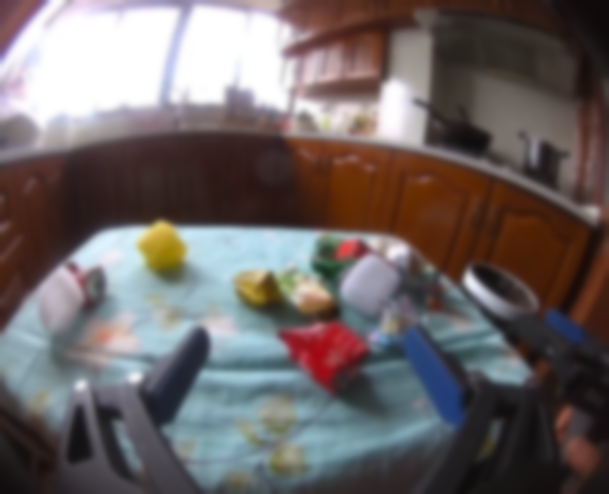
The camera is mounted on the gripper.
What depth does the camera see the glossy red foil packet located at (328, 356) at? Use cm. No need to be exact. 21
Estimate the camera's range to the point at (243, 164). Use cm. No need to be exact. 149
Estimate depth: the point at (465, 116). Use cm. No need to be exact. 80
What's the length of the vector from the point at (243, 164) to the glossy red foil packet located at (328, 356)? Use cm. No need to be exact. 155
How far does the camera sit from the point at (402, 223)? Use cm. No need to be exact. 101
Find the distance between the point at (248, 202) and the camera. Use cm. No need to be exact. 165
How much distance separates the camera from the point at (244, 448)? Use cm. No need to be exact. 15
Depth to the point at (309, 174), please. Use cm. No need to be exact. 142
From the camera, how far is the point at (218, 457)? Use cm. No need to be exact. 14
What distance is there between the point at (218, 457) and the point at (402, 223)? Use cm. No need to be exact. 107
